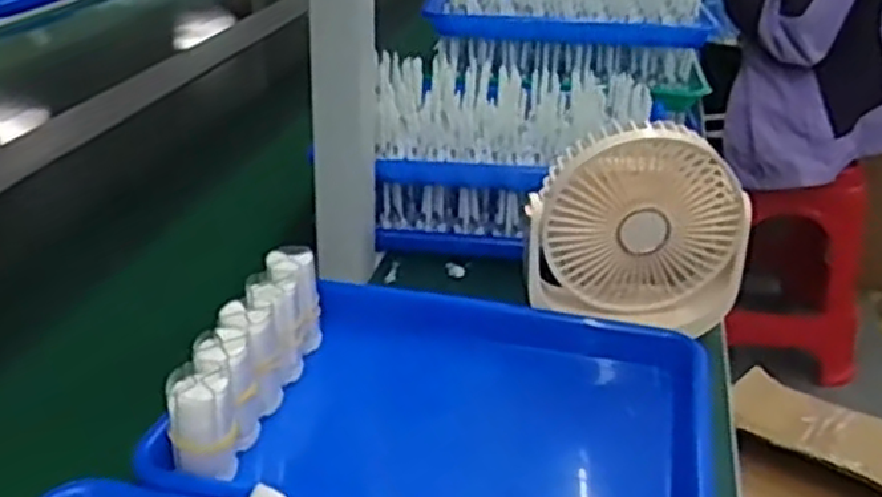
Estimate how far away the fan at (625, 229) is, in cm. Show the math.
Edge pixels: (526, 215), (752, 215)
True span ≈ 16.8 cm
Span in the image = 752 - 526 = 226 px
Focal length ≈ 920 px
Depth = focal length · true span / span in the image = 920 · 16.8 / 226 = 68.4 cm
